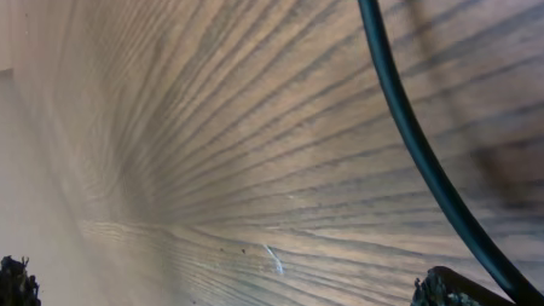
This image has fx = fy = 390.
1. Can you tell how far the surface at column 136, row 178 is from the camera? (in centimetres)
About 36.1 centimetres
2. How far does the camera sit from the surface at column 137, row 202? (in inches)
About 15.3 inches
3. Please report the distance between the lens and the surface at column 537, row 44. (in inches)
About 3.5 inches
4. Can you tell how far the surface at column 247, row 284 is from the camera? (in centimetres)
About 25.4 centimetres
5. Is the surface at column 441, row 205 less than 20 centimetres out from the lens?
Yes
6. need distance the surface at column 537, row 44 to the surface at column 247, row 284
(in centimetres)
About 21.0 centimetres
